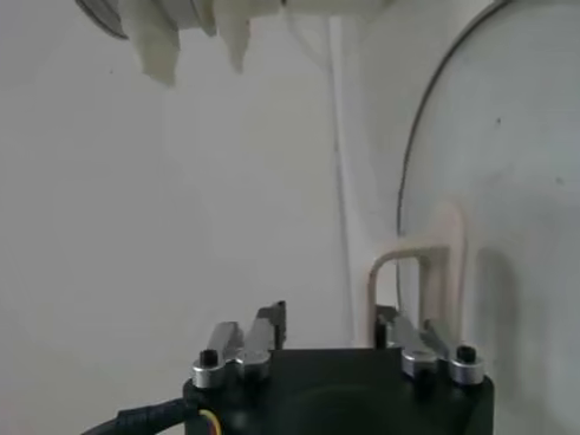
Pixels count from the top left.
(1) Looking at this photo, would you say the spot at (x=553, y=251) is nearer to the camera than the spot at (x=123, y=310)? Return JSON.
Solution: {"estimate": true}
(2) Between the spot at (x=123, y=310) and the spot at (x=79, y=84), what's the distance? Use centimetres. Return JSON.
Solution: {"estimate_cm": 34.0}
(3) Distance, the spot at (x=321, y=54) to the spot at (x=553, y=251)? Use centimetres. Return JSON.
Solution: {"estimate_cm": 48.8}
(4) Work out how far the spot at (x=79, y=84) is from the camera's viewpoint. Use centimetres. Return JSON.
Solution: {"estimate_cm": 56.4}
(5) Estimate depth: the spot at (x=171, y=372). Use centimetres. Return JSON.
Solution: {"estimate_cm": 62.9}
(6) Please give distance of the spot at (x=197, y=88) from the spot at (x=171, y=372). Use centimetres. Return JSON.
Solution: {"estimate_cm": 44.5}
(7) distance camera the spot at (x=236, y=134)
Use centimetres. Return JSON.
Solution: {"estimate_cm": 58.0}
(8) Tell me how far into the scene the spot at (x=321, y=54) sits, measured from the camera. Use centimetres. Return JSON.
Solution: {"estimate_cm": 56.8}
